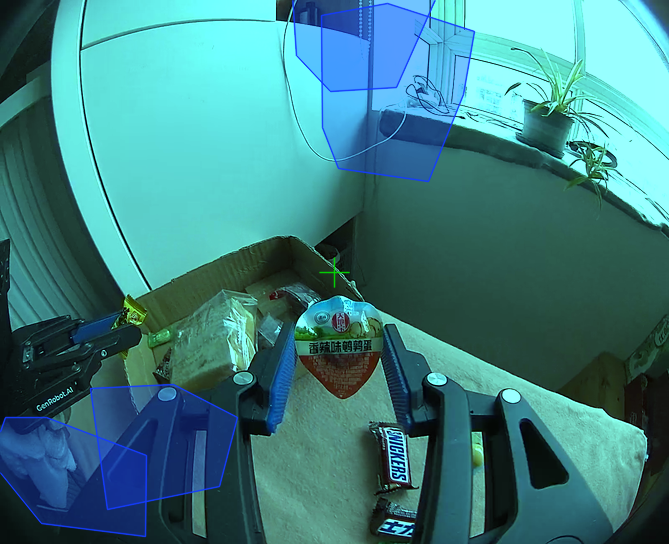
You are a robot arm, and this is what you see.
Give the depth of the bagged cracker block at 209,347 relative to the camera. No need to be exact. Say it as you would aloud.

nineteen centimetres

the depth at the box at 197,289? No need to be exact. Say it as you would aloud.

thirty centimetres

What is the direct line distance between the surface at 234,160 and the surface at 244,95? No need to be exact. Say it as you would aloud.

eleven centimetres

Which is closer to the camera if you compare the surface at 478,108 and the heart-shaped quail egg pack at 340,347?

the heart-shaped quail egg pack at 340,347

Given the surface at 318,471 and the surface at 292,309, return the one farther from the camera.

the surface at 292,309

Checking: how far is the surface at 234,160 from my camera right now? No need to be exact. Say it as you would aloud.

thirty-six centimetres

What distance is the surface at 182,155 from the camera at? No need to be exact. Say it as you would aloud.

twenty-eight centimetres

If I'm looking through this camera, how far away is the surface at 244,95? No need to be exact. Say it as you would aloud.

thirty-two centimetres

